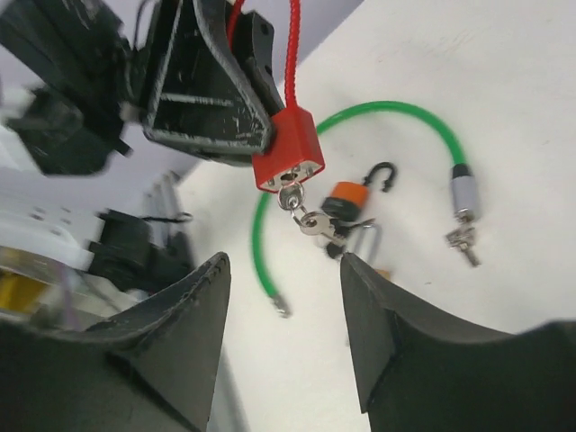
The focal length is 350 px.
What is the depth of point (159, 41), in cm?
20.5
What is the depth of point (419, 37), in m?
0.495
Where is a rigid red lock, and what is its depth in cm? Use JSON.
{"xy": [292, 159], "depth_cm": 15.8}
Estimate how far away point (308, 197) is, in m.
0.465
